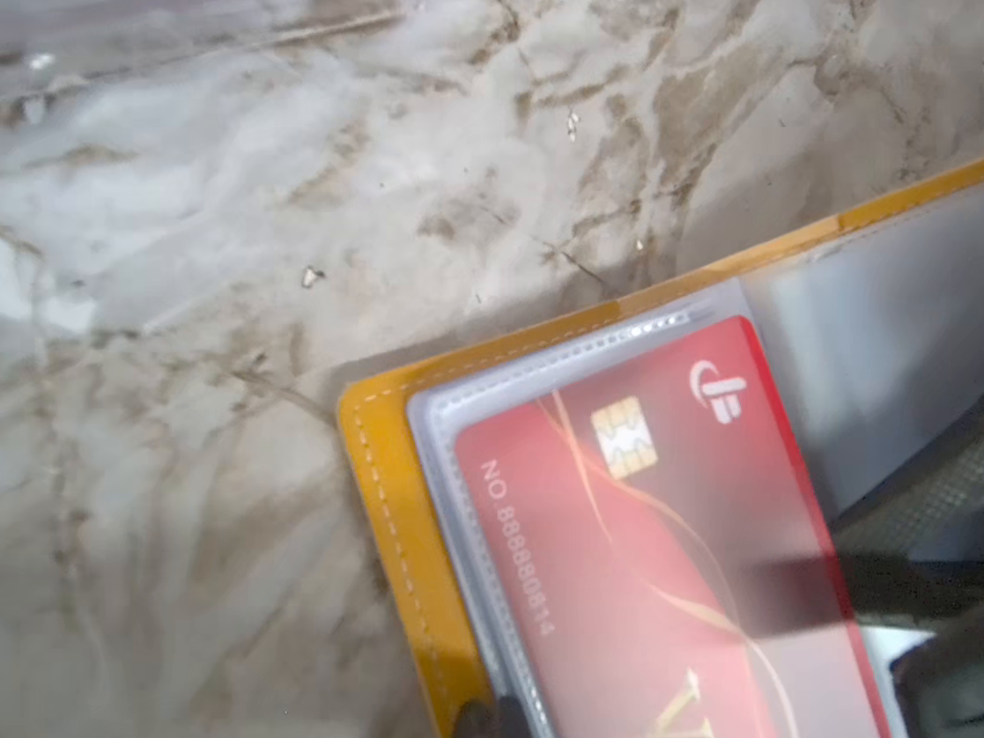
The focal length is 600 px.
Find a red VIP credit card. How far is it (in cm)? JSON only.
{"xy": [637, 481], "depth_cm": 9.6}
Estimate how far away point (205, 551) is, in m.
0.093
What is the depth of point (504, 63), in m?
0.124
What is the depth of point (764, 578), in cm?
9.9
